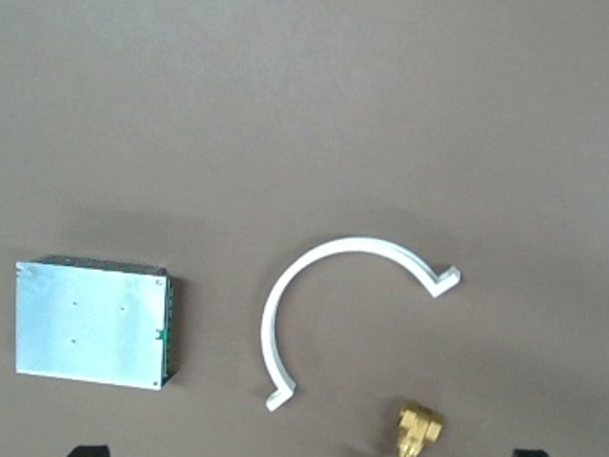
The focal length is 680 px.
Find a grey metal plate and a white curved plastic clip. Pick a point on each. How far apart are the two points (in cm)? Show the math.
Grey metal plate: at (93, 319), depth ≈ 56.8 cm
White curved plastic clip: at (443, 282), depth ≈ 55.6 cm
Gap across the image ≈ 29.4 cm
Depth gap = 56.8 - 55.6 = 1.2 cm
Total distance = √(gap across the image² + depth gap²) = √(29.4² + 1.2²) = 29.4 cm
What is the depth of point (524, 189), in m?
0.565
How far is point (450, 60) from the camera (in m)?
0.555
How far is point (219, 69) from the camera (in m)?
0.569
